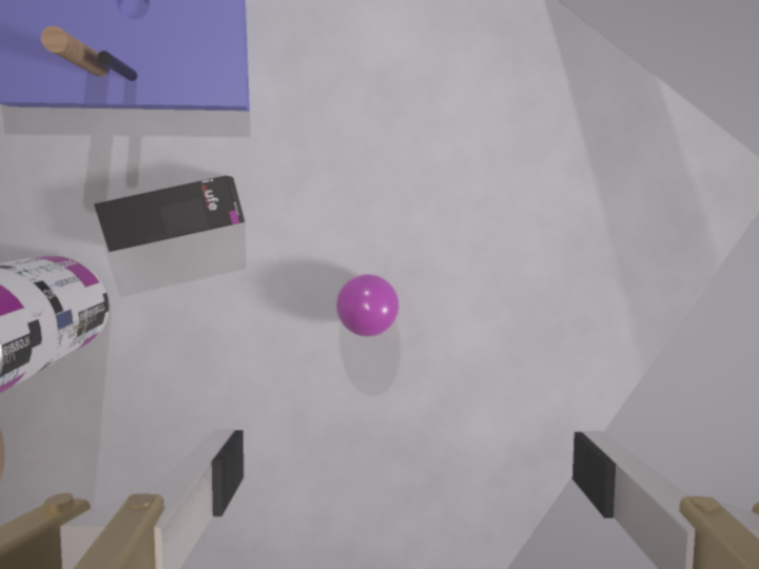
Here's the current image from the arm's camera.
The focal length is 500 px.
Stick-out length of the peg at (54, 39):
2 inches
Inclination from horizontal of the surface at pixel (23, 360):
90°
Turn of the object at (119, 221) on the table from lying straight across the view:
12°
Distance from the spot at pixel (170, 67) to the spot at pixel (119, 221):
4 inches
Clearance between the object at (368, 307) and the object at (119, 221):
3 inches
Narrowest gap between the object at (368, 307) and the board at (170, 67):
5 inches
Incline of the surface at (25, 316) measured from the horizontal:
90°
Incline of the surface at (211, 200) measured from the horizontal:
0°
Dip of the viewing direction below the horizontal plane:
80°
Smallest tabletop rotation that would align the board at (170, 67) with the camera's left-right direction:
0°
